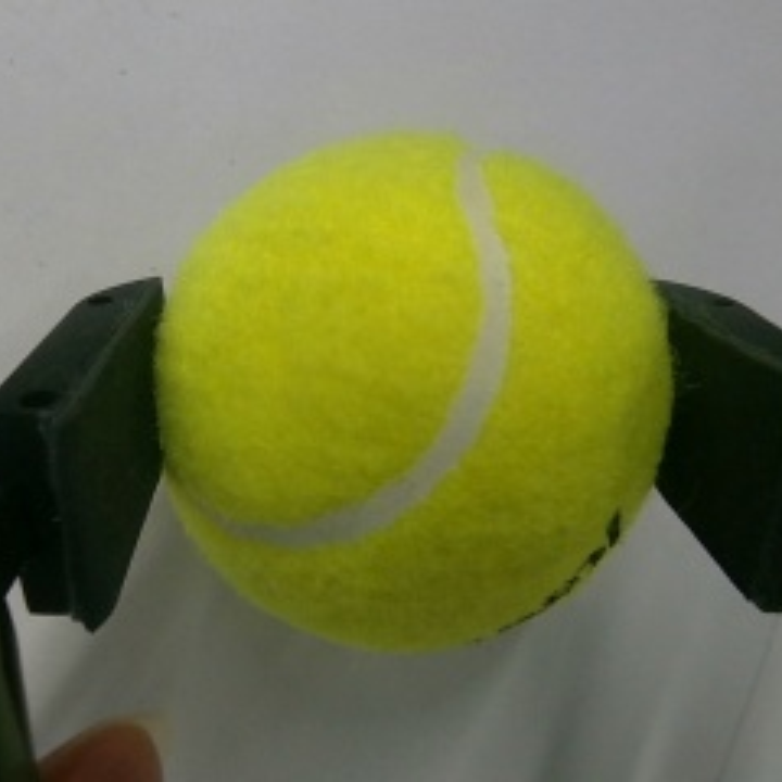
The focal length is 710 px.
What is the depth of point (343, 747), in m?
0.116
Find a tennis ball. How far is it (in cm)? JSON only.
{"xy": [415, 360], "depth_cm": 7.7}
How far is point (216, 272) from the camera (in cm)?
8.9
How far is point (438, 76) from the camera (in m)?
0.166
